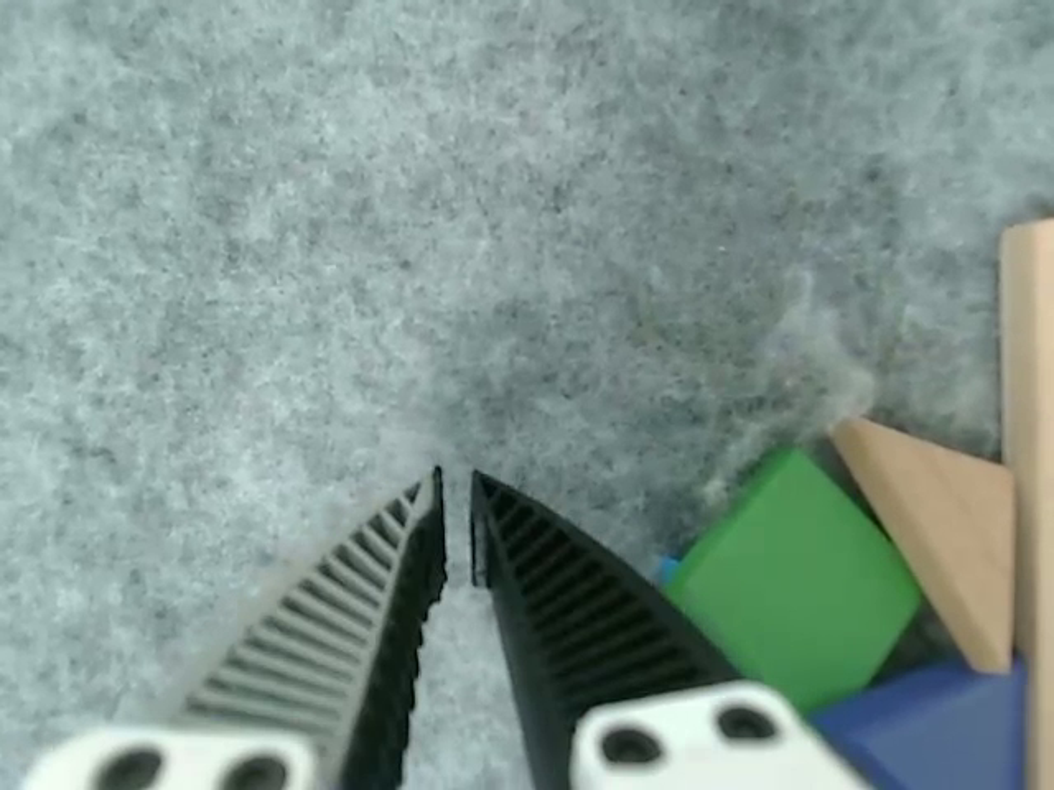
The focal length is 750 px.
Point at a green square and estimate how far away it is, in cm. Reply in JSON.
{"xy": [796, 585], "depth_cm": 11.9}
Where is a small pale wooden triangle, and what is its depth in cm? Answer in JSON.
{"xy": [942, 502], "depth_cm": 11.8}
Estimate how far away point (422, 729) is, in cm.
13.3
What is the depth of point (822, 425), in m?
0.130
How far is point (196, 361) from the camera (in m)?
0.128
